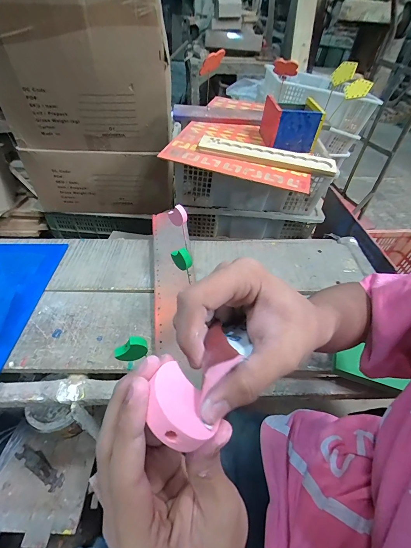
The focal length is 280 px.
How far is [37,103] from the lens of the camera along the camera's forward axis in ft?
3.209

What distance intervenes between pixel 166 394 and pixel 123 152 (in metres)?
1.181

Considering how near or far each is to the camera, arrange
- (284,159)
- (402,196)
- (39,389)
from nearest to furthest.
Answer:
1. (39,389)
2. (284,159)
3. (402,196)

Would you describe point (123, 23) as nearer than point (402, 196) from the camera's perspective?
Yes

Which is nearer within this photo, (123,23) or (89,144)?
(123,23)

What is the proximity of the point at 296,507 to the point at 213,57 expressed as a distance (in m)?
1.036

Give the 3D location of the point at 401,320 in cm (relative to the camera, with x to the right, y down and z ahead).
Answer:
(20.5, 4.8, 29.3)

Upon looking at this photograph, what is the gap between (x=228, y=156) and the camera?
30.63 inches

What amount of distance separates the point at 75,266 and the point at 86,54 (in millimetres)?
708

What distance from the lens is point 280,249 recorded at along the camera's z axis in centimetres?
72.0

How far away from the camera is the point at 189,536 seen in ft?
0.471

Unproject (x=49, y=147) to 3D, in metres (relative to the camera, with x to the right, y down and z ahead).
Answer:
(-0.619, -0.501, 1.109)

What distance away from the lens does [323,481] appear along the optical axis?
356 millimetres

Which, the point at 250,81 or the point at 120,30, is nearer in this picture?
the point at 120,30

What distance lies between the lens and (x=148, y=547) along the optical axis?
0.417ft

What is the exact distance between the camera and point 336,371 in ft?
1.532

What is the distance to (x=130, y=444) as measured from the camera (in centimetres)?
12.7

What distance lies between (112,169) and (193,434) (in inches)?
48.32

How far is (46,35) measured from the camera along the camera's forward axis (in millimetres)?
829

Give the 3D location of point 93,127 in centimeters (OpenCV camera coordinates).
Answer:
(-42.1, -54.8, 105.0)

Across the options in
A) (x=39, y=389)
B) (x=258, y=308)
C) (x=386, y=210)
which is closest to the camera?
(x=258, y=308)

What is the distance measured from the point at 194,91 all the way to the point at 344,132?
1.266m

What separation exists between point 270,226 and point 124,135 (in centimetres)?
67.7
